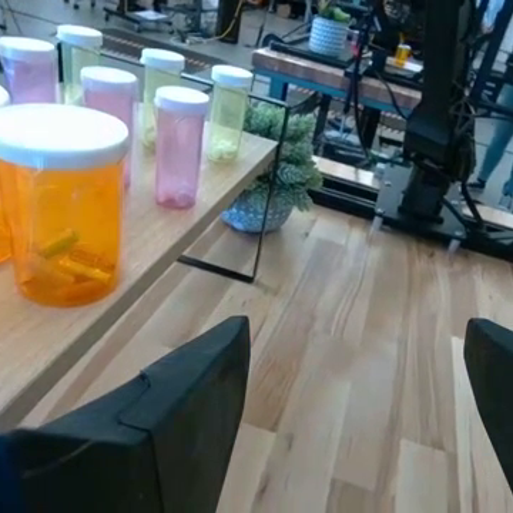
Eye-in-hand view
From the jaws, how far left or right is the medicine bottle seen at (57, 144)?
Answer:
left 9.6 centimetres
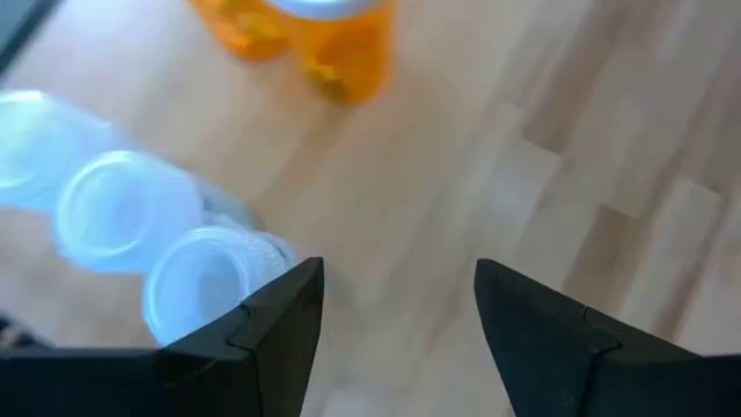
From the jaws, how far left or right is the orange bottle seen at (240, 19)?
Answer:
left 6.5 centimetres
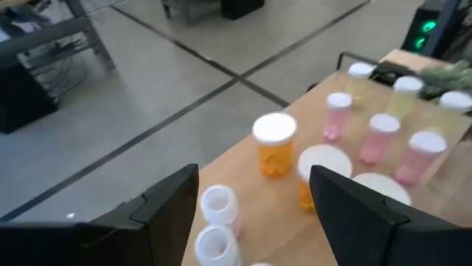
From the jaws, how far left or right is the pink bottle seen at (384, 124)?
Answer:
right 14.1 centimetres
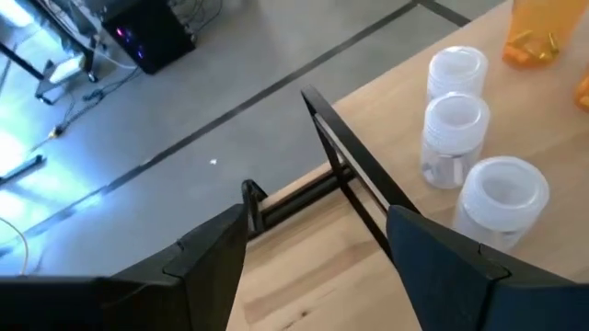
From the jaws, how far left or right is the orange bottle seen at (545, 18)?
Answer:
right 15.7 centimetres
